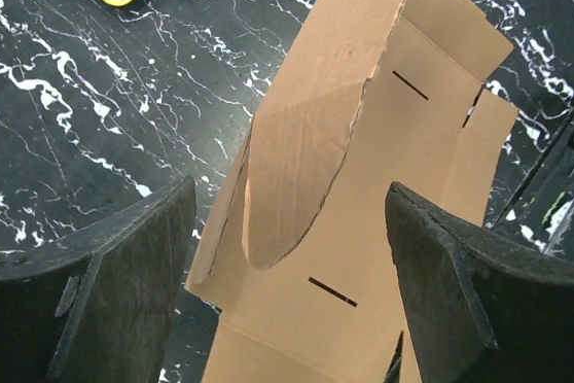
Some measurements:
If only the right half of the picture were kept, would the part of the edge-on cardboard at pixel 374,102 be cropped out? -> no
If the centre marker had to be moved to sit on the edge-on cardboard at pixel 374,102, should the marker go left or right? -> right
